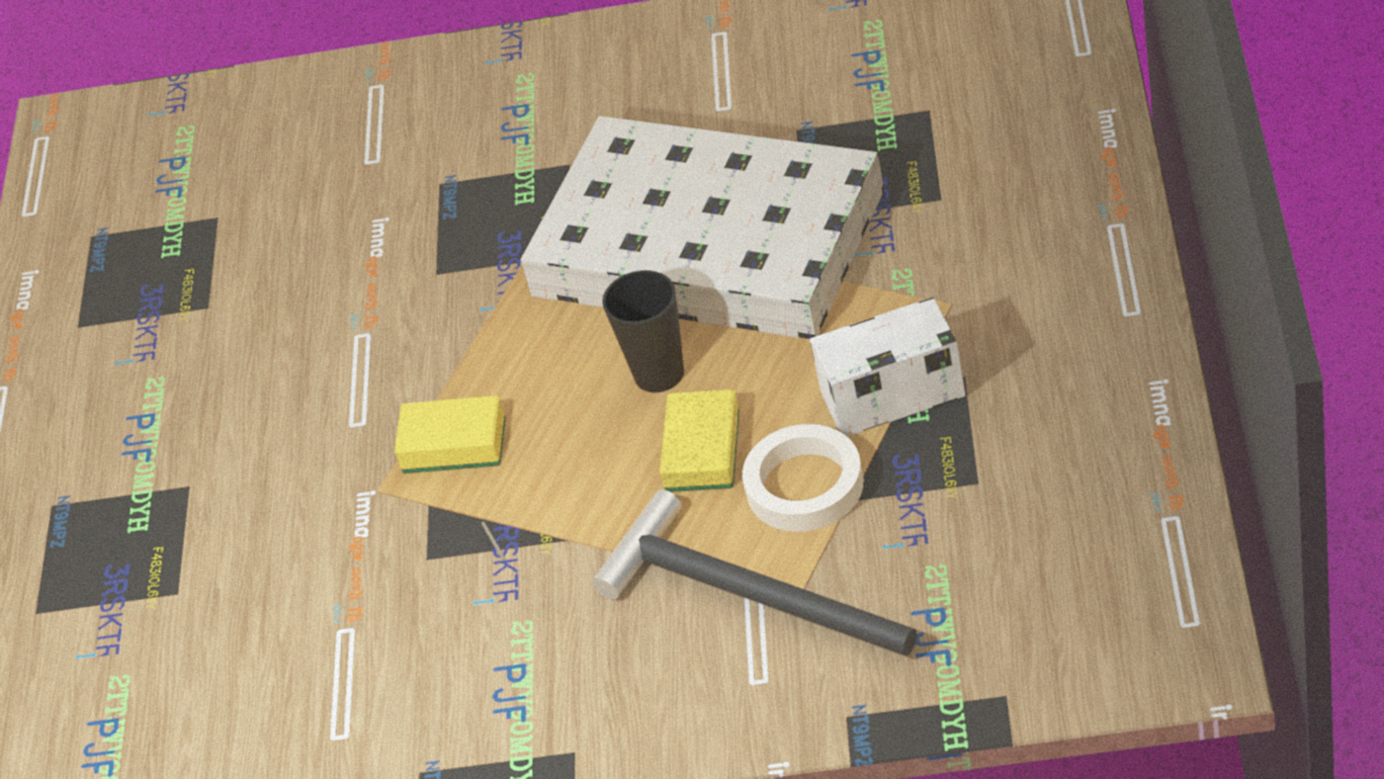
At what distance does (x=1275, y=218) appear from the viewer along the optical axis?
229.0 centimetres

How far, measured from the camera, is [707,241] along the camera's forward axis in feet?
9.46

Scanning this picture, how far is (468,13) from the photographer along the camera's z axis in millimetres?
4567

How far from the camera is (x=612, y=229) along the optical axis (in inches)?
114.81

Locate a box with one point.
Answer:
(708, 223)

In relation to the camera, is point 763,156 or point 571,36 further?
point 571,36

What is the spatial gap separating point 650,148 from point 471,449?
38.8cm

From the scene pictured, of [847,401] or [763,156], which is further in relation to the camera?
[763,156]

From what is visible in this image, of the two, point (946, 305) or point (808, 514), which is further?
point (946, 305)

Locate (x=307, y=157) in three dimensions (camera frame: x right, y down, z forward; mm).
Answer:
(-399, -241, 3148)

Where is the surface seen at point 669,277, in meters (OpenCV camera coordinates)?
(-0.021, -0.106, 2.859)

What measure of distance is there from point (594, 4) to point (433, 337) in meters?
1.68

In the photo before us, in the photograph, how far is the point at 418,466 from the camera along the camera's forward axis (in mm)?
2808

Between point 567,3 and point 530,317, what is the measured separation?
1.69m

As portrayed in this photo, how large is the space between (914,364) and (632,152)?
42.9 cm

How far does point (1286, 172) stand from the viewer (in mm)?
4044

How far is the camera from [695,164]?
2.96 meters

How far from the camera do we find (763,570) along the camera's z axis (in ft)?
8.75
